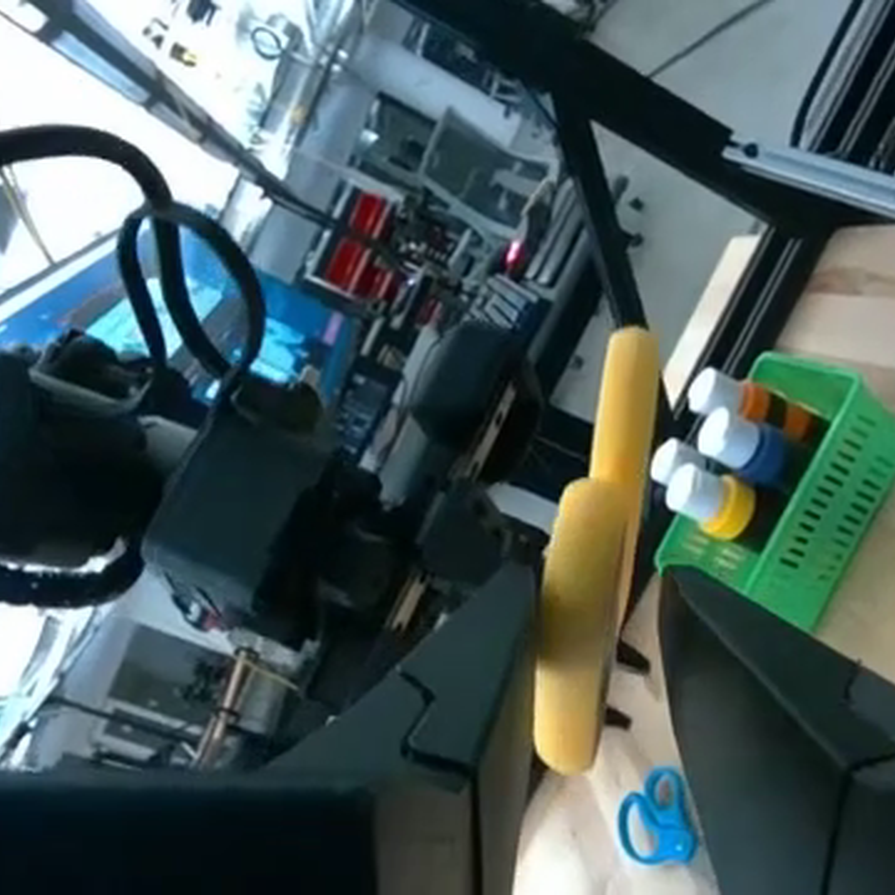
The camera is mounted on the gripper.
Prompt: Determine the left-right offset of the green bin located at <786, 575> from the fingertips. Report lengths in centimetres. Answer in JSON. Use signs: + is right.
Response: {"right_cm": 12.6}

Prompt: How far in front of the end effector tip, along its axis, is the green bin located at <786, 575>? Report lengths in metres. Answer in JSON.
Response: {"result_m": 0.282}

